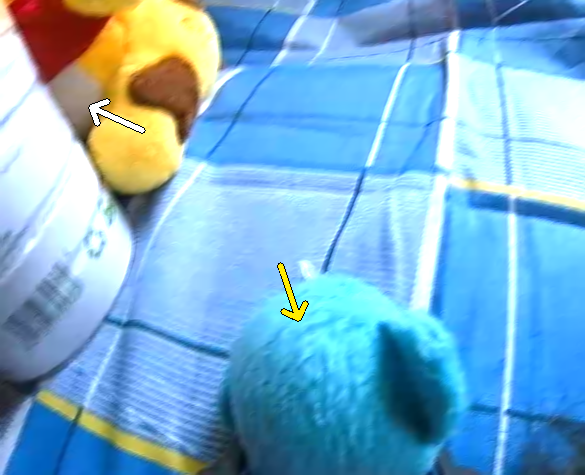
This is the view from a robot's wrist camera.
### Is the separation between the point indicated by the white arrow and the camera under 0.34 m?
yes

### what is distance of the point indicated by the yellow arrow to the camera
about 0.090 m

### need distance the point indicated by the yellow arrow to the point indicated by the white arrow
about 0.186 m

